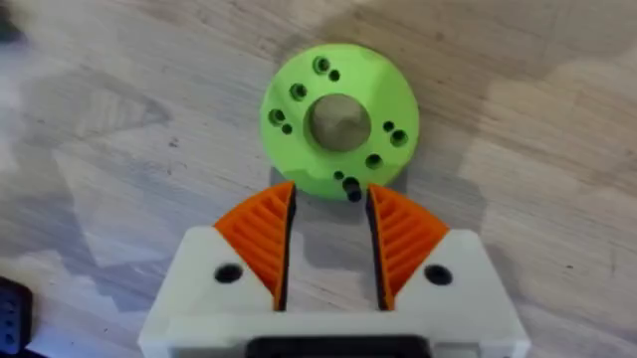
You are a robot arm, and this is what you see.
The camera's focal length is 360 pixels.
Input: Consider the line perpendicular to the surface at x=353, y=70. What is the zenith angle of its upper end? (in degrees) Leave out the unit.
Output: 7
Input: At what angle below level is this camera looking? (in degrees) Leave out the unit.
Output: 69
